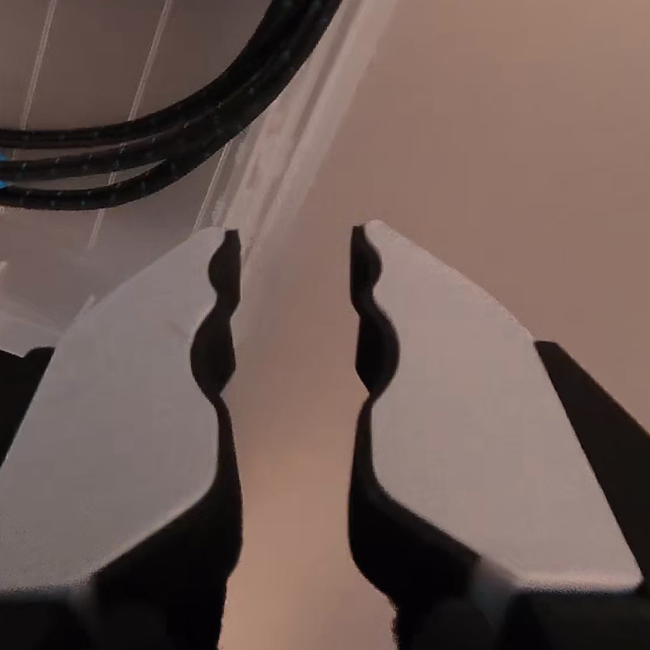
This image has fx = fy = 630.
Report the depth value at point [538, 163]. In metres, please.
0.226
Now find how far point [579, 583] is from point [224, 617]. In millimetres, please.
310
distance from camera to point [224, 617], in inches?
13.4
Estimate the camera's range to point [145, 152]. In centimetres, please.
17.5
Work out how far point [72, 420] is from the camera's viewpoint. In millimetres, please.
82
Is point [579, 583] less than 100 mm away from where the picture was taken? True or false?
True.
